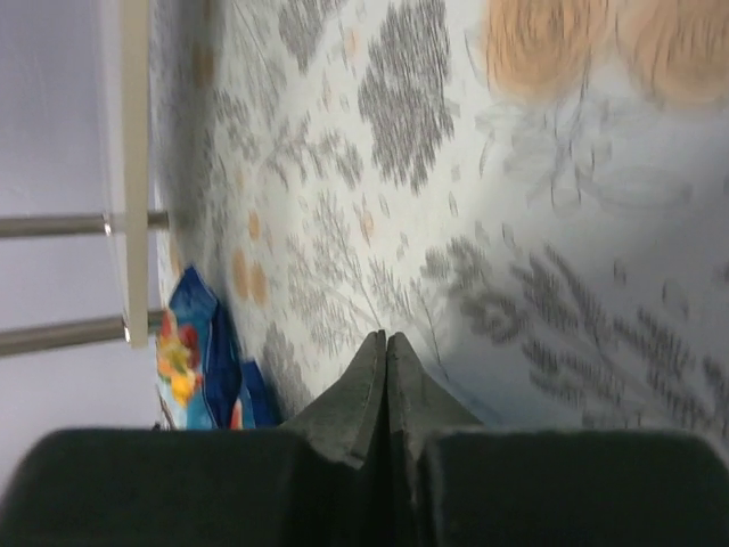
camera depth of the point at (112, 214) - 19 in
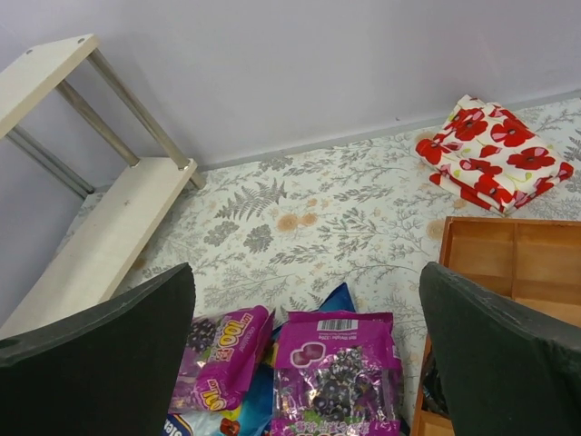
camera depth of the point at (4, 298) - 34 in
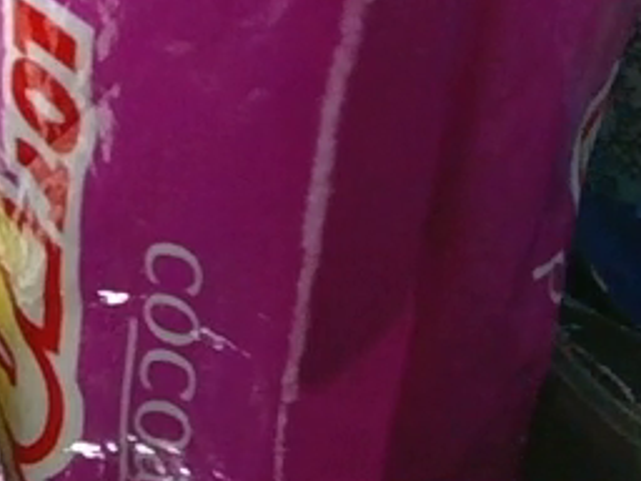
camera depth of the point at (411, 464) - 4 in
